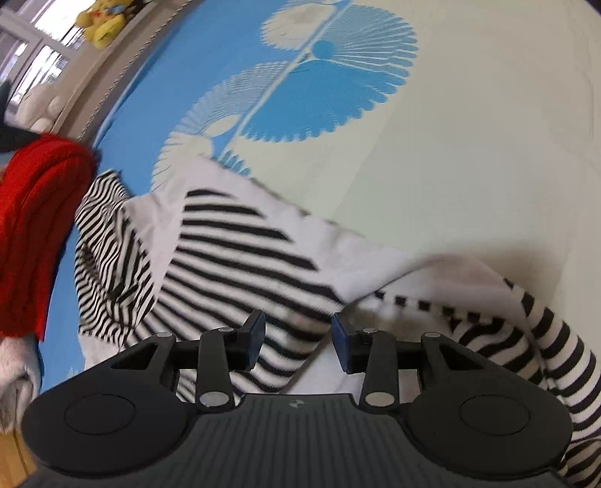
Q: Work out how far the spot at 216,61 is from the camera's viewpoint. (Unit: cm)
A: 40 centimeters.
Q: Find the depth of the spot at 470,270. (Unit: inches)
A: 6 inches.
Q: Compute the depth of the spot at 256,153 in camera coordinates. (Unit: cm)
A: 28 centimeters.
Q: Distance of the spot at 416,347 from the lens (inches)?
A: 3 inches.
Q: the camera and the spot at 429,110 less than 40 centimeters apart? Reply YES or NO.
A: YES.
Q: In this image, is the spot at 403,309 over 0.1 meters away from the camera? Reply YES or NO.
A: YES.
